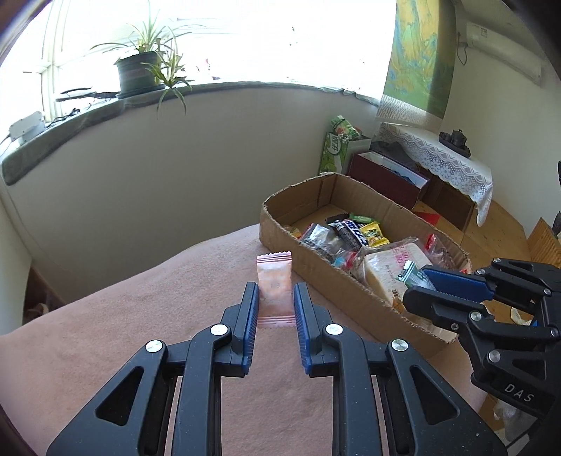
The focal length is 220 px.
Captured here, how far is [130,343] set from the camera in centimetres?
16.5

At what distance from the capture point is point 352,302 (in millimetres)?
192

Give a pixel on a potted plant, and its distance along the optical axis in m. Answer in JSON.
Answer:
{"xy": [140, 70], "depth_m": 0.333}

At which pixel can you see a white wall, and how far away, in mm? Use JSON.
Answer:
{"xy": [158, 175], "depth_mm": 517}

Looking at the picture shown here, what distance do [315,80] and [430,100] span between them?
114.2 cm

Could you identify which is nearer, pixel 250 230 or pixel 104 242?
pixel 250 230

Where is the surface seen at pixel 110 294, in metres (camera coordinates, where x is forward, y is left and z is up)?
(0.202, 0.207, -0.076)

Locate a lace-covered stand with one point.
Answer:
[438, 158]

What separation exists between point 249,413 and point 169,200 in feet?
1.94

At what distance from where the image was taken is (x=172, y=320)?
0.20 meters

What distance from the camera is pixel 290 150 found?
2.500ft

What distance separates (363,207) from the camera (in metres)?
0.32

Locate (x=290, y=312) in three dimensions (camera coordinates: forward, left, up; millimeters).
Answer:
(113, -8, -44)

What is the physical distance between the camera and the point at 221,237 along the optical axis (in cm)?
29.8

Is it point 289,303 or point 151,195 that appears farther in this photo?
point 151,195

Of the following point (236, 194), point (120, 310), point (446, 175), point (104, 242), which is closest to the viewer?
point (120, 310)

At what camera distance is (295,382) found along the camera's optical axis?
161 mm

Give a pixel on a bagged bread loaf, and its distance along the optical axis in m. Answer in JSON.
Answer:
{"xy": [393, 270], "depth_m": 0.203}

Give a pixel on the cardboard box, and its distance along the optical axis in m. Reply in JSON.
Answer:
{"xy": [277, 228], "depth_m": 0.227}

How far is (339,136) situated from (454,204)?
962mm

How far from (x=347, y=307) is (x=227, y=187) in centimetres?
58.8

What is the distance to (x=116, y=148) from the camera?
0.40 m

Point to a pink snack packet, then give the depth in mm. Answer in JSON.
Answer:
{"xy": [274, 281], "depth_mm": 124}
